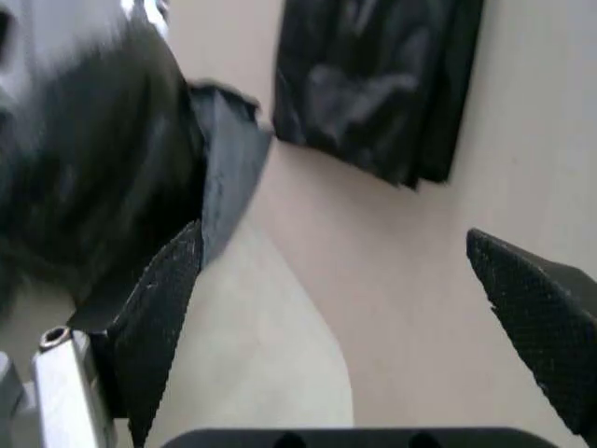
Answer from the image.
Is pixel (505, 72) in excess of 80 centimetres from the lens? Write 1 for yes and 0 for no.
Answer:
0
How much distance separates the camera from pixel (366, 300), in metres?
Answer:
0.490
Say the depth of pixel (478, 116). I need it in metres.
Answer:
0.376
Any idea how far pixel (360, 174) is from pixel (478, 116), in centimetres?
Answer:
16.9
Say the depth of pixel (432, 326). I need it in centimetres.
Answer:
42.8
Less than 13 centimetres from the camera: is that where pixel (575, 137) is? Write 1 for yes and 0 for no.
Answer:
0
